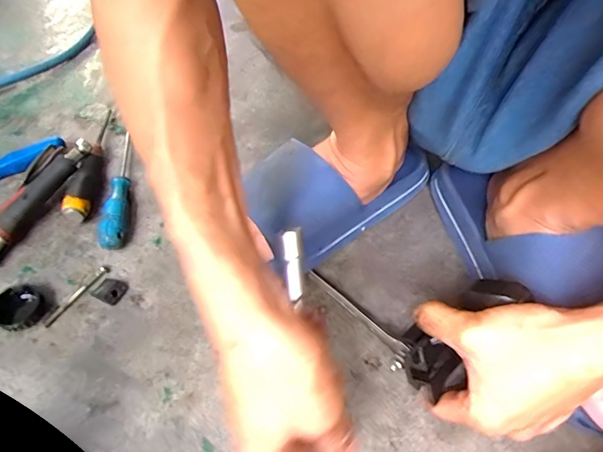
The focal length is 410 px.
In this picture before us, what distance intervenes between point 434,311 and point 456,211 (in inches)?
6.63

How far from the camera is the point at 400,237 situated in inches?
17.80

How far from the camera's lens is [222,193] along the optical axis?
0.23 metres

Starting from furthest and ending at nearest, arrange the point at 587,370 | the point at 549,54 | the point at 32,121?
the point at 32,121
the point at 587,370
the point at 549,54

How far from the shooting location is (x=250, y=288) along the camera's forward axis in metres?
0.21

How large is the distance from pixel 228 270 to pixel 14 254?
1.118 feet

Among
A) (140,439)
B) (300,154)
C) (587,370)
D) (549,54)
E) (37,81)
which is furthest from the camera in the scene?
(37,81)

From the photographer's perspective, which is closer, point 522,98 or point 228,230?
point 228,230

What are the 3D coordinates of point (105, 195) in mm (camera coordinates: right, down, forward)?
(-229, -35, 464)

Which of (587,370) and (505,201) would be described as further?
(505,201)

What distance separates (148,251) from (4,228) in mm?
152

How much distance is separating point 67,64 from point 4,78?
0.09 m

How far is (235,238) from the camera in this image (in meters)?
0.22

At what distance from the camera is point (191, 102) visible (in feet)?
0.75

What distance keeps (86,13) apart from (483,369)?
88.5 centimetres

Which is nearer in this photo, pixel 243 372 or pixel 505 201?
pixel 243 372

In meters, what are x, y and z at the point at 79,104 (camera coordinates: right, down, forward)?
(-0.334, -0.182, 0.595)

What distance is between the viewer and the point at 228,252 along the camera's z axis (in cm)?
21.6

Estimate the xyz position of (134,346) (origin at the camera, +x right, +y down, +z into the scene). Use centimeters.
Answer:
(-15.4, 11.1, 36.9)

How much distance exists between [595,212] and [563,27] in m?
0.13

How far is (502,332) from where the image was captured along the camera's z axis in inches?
10.79

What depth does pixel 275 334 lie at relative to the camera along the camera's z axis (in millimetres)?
214

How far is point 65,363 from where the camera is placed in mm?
358
